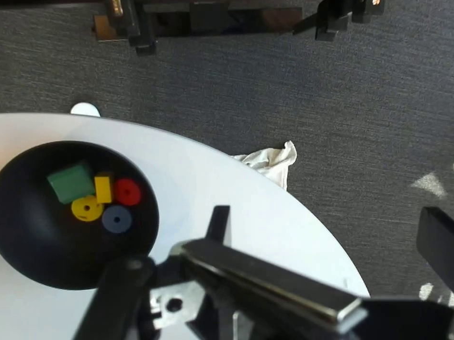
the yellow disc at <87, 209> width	3.6 cm.
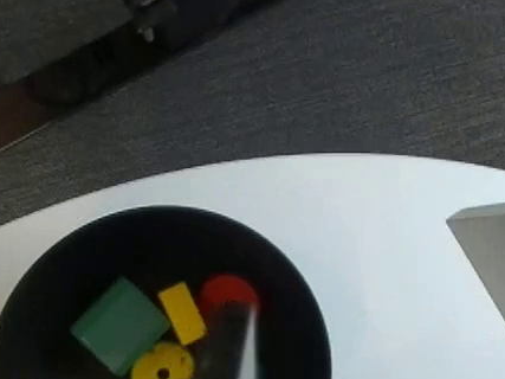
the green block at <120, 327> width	4.0 cm.
